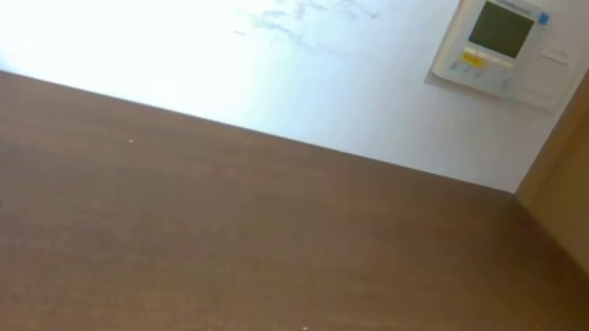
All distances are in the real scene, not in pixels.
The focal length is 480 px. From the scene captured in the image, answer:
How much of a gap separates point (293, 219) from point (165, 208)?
0.121 metres

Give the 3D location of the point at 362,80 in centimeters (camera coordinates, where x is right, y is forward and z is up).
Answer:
(9.1, 63.0, 11.1)

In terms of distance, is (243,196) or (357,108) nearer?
(243,196)

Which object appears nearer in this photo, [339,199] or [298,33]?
[339,199]

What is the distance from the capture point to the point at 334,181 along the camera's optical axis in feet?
1.915

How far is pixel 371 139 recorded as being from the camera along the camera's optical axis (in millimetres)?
673

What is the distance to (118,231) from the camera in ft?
1.268

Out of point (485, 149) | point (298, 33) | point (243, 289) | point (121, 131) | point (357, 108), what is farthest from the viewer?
point (485, 149)

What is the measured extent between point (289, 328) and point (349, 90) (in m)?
0.370

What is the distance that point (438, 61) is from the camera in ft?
2.038

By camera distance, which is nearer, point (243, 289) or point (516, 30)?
point (243, 289)

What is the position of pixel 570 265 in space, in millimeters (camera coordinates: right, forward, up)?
(370, 589, -133)

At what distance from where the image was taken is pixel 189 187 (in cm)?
47.1

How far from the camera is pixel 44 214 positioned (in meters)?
0.380

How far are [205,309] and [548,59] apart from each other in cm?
58.3

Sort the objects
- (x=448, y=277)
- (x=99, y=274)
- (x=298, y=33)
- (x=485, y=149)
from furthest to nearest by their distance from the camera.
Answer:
(x=485, y=149) > (x=298, y=33) > (x=448, y=277) > (x=99, y=274)

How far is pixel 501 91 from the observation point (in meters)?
0.658

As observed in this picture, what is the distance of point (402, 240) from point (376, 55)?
24.7 cm

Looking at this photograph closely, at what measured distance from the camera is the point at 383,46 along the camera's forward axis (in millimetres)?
611

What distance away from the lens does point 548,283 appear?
1.720ft

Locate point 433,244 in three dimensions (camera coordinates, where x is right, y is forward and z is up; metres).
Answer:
(0.158, 0.522, -0.090)

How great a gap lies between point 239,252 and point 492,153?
18.80 inches
